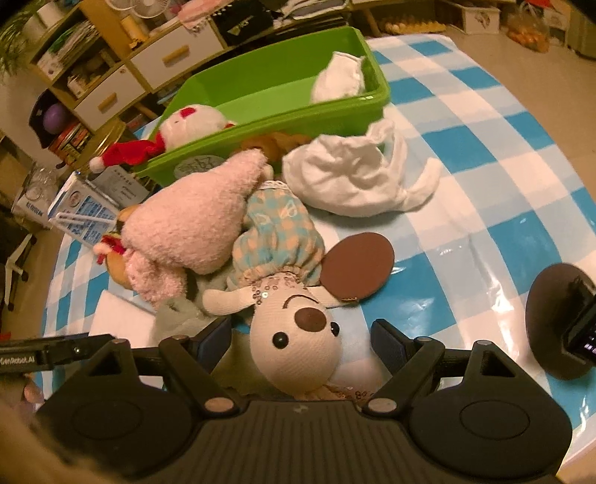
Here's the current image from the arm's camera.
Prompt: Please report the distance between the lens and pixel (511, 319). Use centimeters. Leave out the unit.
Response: 13.9

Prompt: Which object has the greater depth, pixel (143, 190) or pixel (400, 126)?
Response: pixel (143, 190)

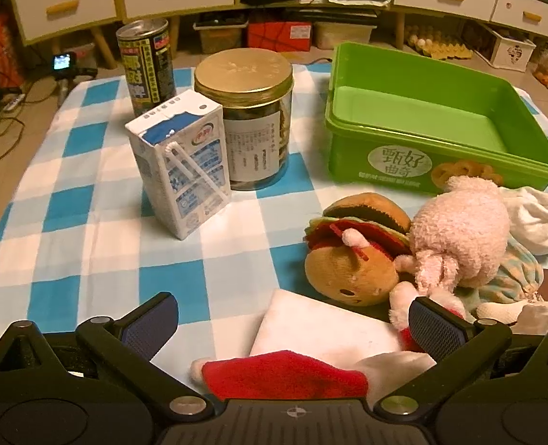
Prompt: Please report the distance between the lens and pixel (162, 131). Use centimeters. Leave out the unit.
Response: 22.8

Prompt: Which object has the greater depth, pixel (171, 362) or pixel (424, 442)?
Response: pixel (171, 362)

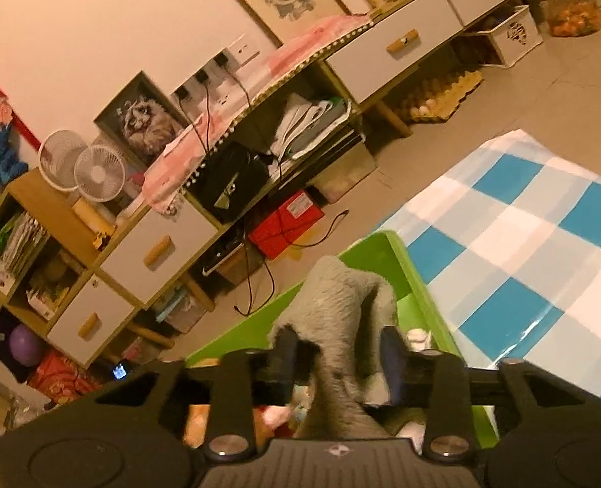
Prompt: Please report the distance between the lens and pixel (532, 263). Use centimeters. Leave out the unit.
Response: 22.9

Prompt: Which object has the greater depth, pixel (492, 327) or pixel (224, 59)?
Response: pixel (224, 59)

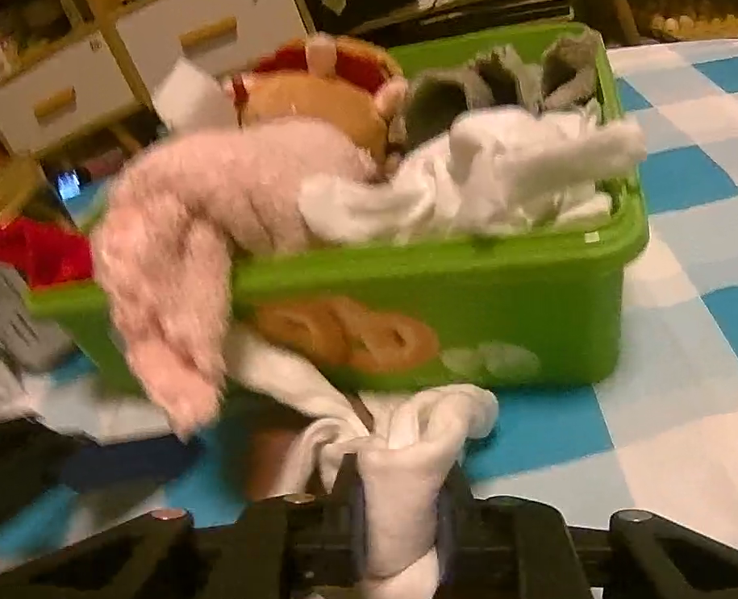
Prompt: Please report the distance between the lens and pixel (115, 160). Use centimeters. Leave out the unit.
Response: 126.4

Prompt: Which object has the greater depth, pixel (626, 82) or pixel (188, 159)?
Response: pixel (626, 82)

